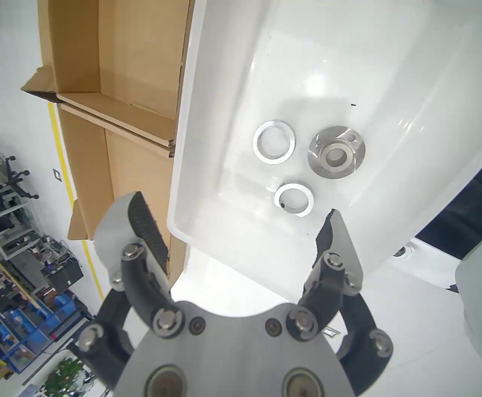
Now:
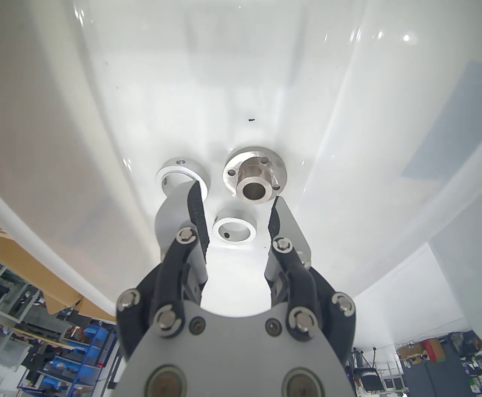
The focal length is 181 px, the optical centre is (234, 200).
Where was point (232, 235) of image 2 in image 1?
[288, 206]
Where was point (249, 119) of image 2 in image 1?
[351, 104]
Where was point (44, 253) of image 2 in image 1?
[180, 127]
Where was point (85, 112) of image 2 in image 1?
[232, 64]
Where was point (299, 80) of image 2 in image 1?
[397, 86]
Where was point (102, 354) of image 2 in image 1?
[59, 328]
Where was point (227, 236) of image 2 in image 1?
[283, 206]
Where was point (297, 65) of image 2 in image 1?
[398, 76]
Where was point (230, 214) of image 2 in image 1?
[297, 182]
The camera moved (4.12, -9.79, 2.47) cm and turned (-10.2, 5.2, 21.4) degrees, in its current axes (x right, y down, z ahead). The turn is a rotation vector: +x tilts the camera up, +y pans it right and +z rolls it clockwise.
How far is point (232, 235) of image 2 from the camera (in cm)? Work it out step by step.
Match in image 1: (288, 206)
Lens distortion: small
Without the rotation = (288, 206) rotated by (10.2, -5.2, -21.4) degrees = (264, 157)
Shift in y = 157 - 235 = -78 px
Pixels from centre = 157 - 200 = -43 px
Depth = (focal length × move down - pixels from centre × move ahead) / shift = (181 × (-9.79) - (-43) × 2.47) / (-78) = (-1771.99 - (-106.21)) / (-78) = -1665.78 / (-78) = 21.4 cm
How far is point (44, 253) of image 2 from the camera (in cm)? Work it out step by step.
Match in image 1: (180, 127)
Lens distortion: too large to triangulate
Depth ≈ 10.8 cm
